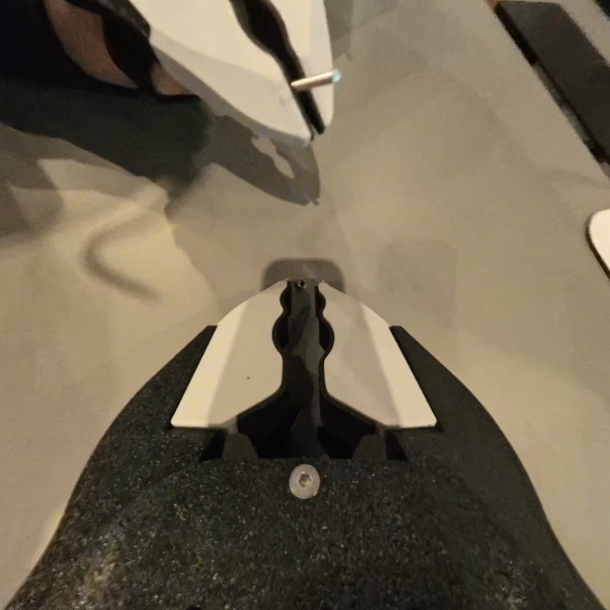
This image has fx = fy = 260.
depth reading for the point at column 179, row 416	6.4 cm.
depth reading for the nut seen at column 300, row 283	15.6 cm.
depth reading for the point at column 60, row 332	12.9 cm.
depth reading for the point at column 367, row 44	23.5 cm.
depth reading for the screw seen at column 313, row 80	8.4 cm.
